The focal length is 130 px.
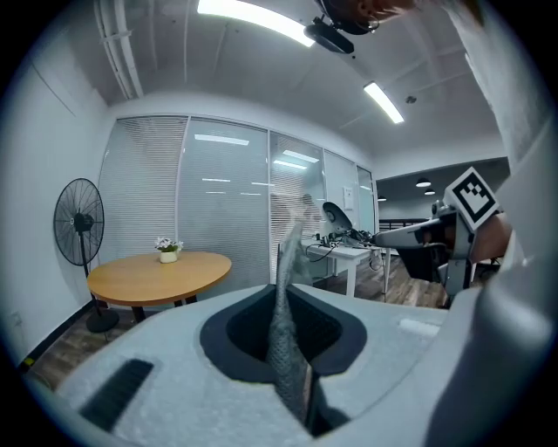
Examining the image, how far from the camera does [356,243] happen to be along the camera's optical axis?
1.186 m

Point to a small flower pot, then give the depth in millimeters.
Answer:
(167, 251), 780 millimeters

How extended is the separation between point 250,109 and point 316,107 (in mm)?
1522

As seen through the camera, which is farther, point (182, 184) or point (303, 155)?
point (303, 155)

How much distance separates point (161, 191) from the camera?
1.123 metres

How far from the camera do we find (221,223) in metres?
1.429

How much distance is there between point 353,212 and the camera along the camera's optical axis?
2609 millimetres

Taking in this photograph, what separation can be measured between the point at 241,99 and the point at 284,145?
3.186ft

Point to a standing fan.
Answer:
(78, 223)

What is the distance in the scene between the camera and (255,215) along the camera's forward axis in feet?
5.311

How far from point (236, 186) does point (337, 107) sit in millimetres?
2732

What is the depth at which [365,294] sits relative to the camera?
148.3 cm

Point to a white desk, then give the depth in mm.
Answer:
(360, 255), 990 mm

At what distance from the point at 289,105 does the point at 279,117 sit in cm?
42.6

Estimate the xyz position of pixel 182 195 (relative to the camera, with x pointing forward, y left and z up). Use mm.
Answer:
(1233, 1045, 267)

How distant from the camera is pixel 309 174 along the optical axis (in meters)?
2.063

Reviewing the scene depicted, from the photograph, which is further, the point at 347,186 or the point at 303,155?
the point at 347,186

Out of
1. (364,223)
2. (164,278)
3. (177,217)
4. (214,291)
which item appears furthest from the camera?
(364,223)

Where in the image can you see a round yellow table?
(159, 277)

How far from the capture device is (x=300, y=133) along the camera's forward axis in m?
1.985

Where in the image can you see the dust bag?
[284, 336]

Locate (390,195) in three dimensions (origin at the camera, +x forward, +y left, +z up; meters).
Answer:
(3.689, -3.831, 0.876)
